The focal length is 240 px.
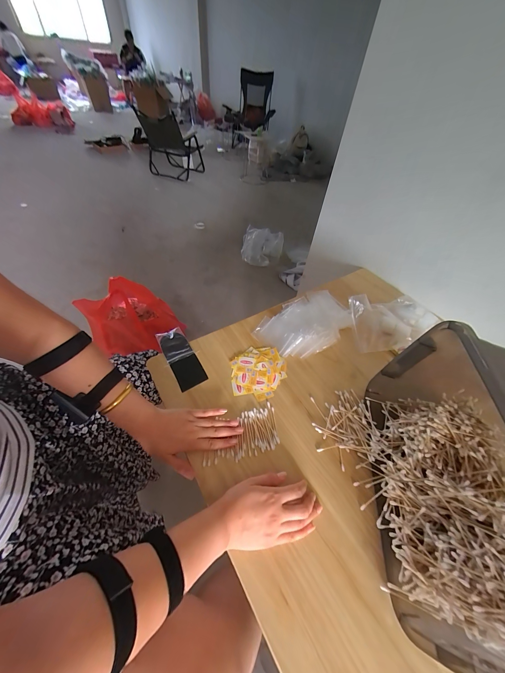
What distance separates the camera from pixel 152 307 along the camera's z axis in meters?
1.025

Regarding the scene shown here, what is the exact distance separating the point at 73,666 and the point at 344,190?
925 mm

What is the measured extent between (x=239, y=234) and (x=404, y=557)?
1943mm

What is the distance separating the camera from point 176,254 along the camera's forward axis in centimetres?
179.4

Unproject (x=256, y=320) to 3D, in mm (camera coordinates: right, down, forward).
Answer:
(12, -43, 635)

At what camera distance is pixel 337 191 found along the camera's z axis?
70.2cm

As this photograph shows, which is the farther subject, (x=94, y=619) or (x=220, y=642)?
(x=220, y=642)

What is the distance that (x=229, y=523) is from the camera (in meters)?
0.324

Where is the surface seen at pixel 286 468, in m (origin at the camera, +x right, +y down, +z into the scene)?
(0.061, 0.235, 0.423)

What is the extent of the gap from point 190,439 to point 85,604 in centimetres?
23.3

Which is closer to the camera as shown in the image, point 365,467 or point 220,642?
point 220,642

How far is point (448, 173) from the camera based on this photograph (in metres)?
0.539

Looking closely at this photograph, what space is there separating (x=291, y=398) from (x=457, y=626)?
1.173 feet

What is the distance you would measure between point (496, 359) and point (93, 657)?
0.538 m

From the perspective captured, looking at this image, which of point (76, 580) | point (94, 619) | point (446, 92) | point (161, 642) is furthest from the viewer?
point (446, 92)

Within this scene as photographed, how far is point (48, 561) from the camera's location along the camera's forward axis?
0.299 metres

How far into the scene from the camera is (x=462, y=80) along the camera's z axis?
1.094 feet

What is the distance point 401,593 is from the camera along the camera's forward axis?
31.9cm

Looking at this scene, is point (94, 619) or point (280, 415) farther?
point (280, 415)

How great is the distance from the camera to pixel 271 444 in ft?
1.453

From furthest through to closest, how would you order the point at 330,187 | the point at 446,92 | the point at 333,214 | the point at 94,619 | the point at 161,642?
1. the point at 333,214
2. the point at 330,187
3. the point at 446,92
4. the point at 161,642
5. the point at 94,619

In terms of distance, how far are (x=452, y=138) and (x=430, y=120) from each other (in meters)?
0.061

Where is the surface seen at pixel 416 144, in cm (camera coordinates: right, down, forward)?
(34.4, -40.4, 49.8)
